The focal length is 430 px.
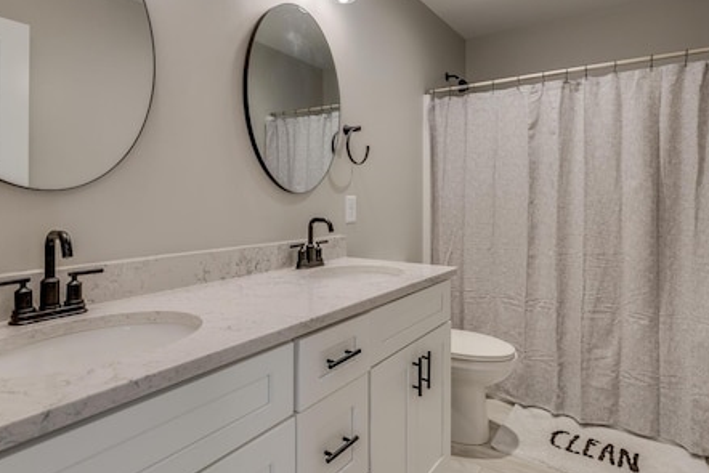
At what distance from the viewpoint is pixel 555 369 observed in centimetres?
238

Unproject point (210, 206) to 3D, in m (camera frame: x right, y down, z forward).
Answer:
(-0.48, -0.11, 1.42)

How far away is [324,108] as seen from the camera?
6.19 ft

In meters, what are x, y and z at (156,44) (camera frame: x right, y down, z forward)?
(-0.59, -0.58, 1.22)

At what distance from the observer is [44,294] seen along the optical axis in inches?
38.9

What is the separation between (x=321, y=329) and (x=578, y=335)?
1822 millimetres

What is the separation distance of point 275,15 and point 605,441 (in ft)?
8.13

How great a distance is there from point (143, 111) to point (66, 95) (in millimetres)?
191

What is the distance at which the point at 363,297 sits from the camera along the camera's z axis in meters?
1.20

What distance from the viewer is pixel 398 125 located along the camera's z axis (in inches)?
96.2

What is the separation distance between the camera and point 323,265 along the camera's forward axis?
5.84 ft

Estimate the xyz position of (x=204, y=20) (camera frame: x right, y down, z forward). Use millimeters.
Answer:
(-497, -719, 1353)

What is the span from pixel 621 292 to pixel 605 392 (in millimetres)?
527

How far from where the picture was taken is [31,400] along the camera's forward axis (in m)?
0.59

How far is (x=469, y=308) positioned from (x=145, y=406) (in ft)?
7.16

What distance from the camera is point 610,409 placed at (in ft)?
7.51

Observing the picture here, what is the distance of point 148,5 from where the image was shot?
1.20 meters

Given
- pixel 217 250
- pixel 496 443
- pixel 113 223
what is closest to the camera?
pixel 113 223

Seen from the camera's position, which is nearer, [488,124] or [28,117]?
[28,117]

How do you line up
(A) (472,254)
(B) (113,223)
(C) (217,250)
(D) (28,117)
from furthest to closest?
(A) (472,254) > (C) (217,250) > (B) (113,223) > (D) (28,117)

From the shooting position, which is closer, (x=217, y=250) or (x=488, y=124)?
(x=217, y=250)

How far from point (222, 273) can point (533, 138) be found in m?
1.87

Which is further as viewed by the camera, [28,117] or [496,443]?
[496,443]
